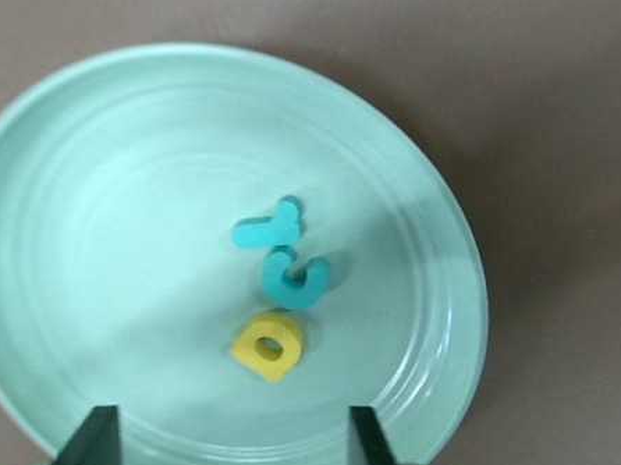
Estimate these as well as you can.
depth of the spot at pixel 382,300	20.2 centimetres.
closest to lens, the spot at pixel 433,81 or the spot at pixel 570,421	The spot at pixel 433,81.
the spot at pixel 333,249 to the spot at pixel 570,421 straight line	12.0 centimetres.
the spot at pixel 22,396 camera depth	21.6 centimetres.
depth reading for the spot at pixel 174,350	21.9 centimetres.
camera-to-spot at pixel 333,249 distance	19.7 centimetres.
